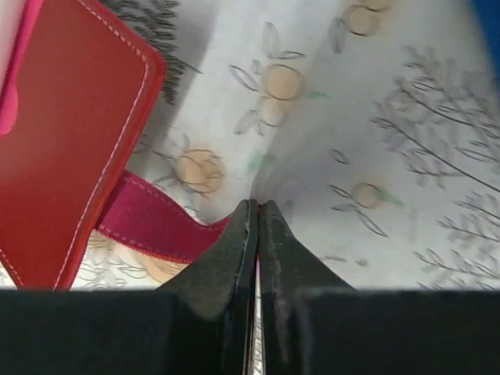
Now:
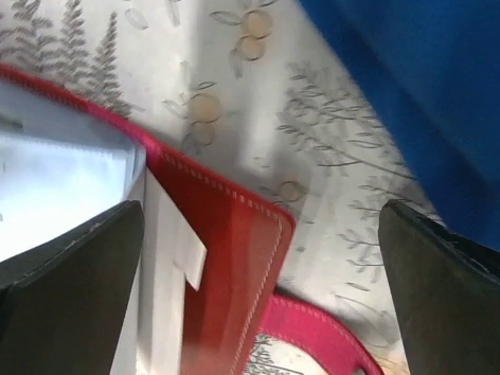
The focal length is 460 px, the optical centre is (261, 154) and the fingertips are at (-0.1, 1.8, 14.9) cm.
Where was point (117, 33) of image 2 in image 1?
out of view
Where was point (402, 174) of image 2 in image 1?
out of view
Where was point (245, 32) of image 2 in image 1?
[359, 0]
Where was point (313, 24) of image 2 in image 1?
out of view
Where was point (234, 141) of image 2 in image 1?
[310, 127]
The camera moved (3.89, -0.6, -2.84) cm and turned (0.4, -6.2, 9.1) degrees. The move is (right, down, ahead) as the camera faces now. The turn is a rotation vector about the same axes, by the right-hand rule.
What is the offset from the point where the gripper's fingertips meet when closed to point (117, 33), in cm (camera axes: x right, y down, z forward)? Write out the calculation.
In image 1: out of view, so can't triangulate
Estimated depth ≈ 17.3 cm
Right of the camera = (x - centre x) × depth / focal length = (117 - 261) × 17.3 / 460 = -5.4 cm
Down from the camera = (y - centre y) × depth / focal length = (33 - 154) × 17.3 / 460 = -4.6 cm
From the fingertips = (right, down, depth) - fingertips = (-5.4, -4.6, 17.3) - (-0.1, 1.8, 14.9) = (-5.3, -6.4, 2.4) cm
Between the fingers? no
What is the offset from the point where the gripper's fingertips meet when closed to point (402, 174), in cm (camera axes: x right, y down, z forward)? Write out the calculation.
In image 1: out of view, so can't triangulate
Estimated depth ≈ 14.6 cm
Right of the camera = (x - centre x) × depth / focal length = (402 - 261) × 14.6 / 460 = 4.5 cm
Down from the camera = (y - centre y) × depth / focal length = (174 - 154) × 14.6 / 460 = 0.6 cm
From the fingertips = (right, down, depth) - fingertips = (4.5, 0.6, 14.6) - (-0.1, 1.8, 14.9) = (4.6, -1.2, -0.3) cm
Between the fingers? maybe
